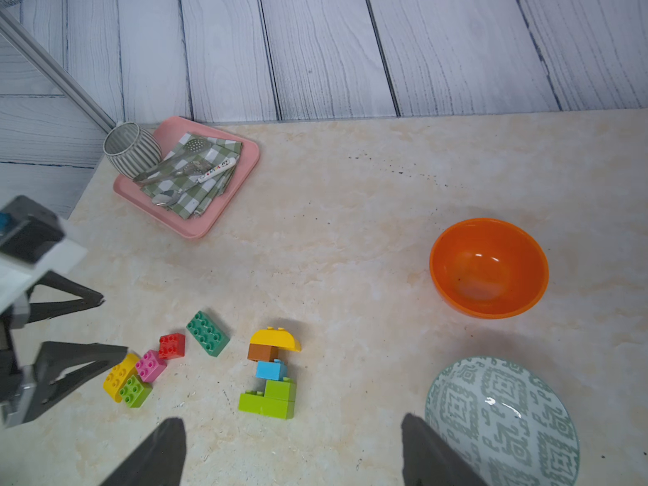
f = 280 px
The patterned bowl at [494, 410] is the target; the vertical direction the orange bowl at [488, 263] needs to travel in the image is down.
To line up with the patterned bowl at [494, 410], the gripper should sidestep right.
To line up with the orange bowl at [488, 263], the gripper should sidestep right.
